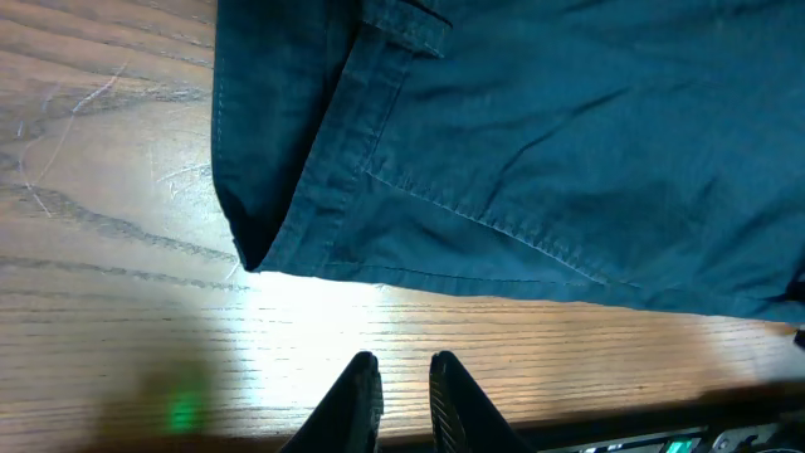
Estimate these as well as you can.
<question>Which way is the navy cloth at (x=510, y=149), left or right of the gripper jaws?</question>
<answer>The navy cloth at (x=510, y=149)? right.</answer>
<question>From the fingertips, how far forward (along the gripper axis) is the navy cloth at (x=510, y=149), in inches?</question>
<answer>That'd be 4.5 in.</answer>
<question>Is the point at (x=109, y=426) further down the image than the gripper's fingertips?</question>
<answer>Yes.</answer>
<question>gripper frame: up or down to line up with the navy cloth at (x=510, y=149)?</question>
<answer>You'd move up.</answer>
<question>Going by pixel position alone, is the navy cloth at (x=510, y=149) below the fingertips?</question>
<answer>No.</answer>
